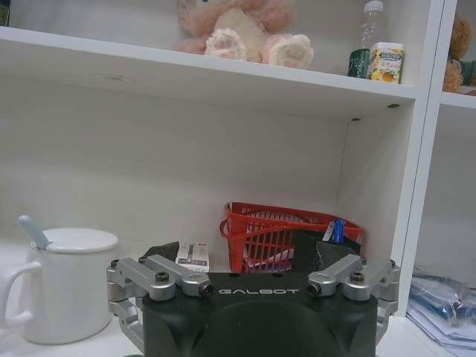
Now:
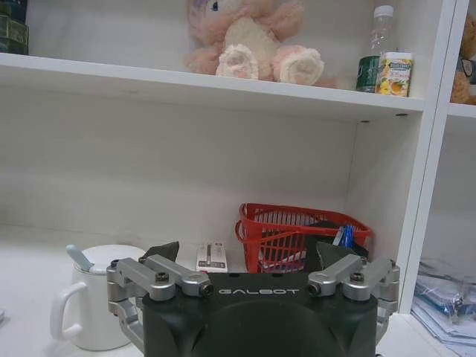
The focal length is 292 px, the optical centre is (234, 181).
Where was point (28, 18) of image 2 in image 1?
[13, 3]
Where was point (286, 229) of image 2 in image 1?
[273, 223]
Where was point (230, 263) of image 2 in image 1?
[212, 261]
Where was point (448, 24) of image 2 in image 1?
[439, 12]
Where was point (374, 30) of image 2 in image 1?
[364, 24]
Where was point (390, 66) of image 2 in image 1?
[380, 56]
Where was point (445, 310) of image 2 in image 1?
[444, 311]
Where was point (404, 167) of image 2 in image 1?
[397, 159]
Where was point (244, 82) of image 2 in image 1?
[231, 63]
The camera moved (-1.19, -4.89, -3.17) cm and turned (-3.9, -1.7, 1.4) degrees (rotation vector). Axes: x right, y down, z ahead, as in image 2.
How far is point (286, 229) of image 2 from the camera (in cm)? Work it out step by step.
In image 1: (273, 223)
Lens distortion: small
Without the rotation = (273, 223) rotated by (3.9, 1.7, -1.4) degrees = (282, 202)
Disparity in y = 202 - 229 = -27 px
Pixels from centre = 202 - 181 = 21 px
Depth = (focal length · move down - pixels from centre · move ahead) / disparity = (292 · (-4.89) - 21 · (-3.17)) / (-27) = (-1427.88 - (-66.57)) / (-27) = -1361.31 / (-27) = 50.4 cm
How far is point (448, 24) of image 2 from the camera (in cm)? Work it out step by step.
In image 1: (439, 12)
Lens distortion: small
Without the rotation = (439, 12) rotated by (3.9, 1.7, -1.4) degrees = (457, -25)
Disparity in y = -25 - 24 = -49 px
Pixels from centre = -25 - 181 = -206 px
Depth = (focal length · move down - pixels from centre · move ahead) / disparity = (292 · (-4.89) - (-206) · (-3.17)) / (-49) = (-1427.88 - 653.02) / (-49) = -2080.9 / (-49) = 42.5 cm
